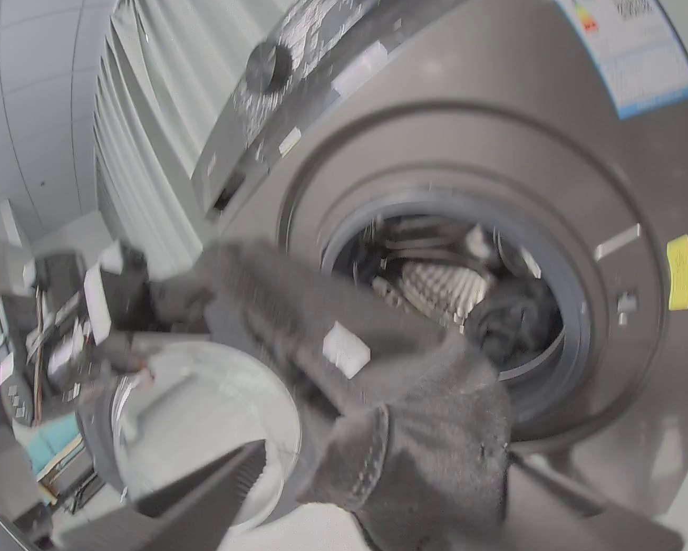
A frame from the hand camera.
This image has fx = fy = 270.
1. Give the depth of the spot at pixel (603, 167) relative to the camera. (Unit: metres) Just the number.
0.131
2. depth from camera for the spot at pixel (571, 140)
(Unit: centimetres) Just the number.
13.8
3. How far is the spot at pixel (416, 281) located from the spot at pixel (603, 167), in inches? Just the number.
20.0
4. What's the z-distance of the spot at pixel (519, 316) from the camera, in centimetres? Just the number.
34.4
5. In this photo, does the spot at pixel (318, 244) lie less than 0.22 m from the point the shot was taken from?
No.
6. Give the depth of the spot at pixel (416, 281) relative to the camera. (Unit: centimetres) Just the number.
63.1
